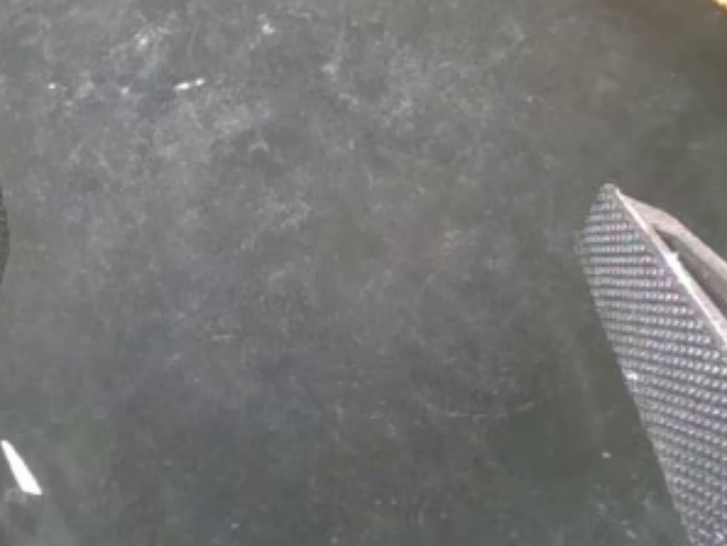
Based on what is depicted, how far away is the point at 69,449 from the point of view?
245 mm

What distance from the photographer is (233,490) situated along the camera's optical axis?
0.235 meters

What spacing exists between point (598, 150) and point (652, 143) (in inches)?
0.62

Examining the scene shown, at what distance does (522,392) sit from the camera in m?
0.237

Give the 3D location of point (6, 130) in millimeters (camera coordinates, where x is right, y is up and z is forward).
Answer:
(-139, 55, 292)

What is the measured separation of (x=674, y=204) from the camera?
252 mm

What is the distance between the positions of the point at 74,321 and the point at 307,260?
0.082 meters

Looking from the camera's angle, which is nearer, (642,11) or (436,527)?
(436,527)

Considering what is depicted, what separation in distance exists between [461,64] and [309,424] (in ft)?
0.432

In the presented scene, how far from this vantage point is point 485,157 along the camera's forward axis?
264mm

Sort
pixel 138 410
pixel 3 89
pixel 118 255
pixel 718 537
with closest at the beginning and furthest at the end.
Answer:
pixel 718 537 → pixel 138 410 → pixel 118 255 → pixel 3 89

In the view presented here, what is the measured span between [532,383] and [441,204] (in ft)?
0.204

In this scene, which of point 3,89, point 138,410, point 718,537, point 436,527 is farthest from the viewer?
point 3,89

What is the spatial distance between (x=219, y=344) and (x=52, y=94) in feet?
0.417

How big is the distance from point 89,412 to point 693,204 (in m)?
0.196

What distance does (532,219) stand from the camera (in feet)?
0.837

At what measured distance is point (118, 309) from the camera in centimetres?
26.0

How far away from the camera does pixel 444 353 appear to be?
0.243m

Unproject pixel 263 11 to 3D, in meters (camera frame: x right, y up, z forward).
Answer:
(-0.038, 0.099, 0.296)

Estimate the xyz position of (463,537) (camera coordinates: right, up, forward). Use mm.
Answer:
(26, -71, 224)

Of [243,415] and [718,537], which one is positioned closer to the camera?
[718,537]

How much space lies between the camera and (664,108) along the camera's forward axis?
264 mm

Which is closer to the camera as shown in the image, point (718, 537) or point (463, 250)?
point (718, 537)
